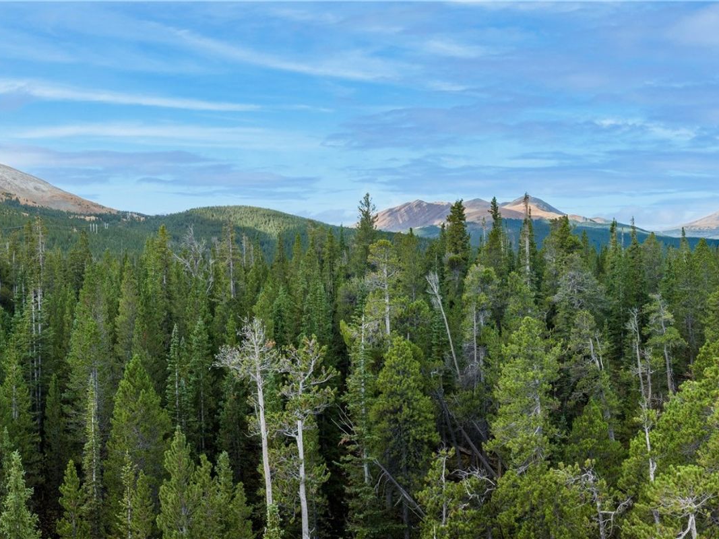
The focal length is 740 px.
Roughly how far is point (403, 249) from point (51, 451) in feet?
118

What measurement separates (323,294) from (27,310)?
25553mm

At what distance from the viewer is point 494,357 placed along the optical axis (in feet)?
162

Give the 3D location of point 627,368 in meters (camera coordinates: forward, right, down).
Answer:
(60.49, 21.93, 8.15)

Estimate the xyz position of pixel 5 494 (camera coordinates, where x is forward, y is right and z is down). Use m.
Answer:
(45.80, -21.62, 13.74)

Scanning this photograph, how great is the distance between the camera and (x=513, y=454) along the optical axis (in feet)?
126

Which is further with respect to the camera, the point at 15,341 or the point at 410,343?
the point at 15,341

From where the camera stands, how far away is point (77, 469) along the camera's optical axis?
5419cm

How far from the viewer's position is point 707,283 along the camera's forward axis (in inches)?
2543

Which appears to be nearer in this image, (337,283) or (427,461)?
(427,461)

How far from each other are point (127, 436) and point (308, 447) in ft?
37.5

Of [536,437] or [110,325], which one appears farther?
[110,325]

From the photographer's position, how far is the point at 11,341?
57303mm

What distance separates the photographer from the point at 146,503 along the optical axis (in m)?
39.6

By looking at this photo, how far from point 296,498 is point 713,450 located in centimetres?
2185

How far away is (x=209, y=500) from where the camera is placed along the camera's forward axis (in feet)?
122

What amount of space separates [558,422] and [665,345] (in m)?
11.4

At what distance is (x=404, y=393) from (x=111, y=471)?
17.9 meters

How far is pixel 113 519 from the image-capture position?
4310cm

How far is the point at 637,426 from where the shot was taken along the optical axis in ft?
161

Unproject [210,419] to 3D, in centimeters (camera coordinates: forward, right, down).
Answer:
(5411, -1077, 1088)

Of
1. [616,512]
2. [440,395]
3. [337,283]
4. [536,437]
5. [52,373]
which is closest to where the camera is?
[616,512]

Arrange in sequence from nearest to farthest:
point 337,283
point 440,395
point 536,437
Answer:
point 536,437 < point 440,395 < point 337,283
